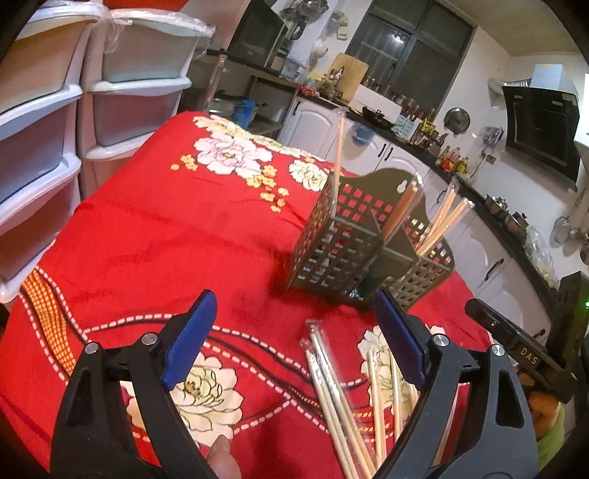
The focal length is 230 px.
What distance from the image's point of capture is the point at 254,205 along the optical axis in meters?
0.347

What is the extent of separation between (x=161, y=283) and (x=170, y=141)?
0.330 meters

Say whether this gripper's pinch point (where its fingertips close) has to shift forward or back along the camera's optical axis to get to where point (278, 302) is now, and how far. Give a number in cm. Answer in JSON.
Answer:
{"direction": "forward", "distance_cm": 10.1}

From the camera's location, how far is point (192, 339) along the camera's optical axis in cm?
8.1

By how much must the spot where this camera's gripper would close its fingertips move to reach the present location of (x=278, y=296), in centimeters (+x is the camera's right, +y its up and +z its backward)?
(-1.6, -3.1, -10.7)

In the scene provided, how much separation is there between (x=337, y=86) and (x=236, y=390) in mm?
2272

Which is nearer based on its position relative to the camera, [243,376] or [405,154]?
[243,376]

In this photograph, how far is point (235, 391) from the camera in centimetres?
14.5

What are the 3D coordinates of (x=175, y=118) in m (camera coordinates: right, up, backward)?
(-0.304, 0.300, -0.469)

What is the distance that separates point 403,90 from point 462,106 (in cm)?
68.1

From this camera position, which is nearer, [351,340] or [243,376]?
[243,376]

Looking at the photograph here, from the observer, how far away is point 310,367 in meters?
0.185

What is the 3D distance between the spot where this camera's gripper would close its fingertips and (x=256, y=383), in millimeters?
98

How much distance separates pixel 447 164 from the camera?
5.520 ft

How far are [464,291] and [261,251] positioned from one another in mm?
471

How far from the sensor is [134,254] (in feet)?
0.635

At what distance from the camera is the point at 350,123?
1580mm

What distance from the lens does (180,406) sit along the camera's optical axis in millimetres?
116

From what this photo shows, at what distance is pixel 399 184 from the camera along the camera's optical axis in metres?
0.245

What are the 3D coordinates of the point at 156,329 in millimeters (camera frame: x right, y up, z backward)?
(-115, -79, -153)

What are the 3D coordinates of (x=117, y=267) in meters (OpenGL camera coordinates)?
(-0.174, -0.032, -0.173)

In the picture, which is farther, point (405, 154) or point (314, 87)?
point (314, 87)

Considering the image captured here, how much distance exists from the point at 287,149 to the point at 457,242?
1.059 m

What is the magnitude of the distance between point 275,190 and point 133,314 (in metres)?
0.311

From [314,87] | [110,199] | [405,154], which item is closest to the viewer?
[110,199]

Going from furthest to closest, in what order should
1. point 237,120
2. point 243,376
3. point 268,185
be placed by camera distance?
point 237,120
point 268,185
point 243,376

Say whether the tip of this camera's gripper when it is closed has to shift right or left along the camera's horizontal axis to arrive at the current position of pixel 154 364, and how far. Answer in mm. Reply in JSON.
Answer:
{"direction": "left", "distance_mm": 47}
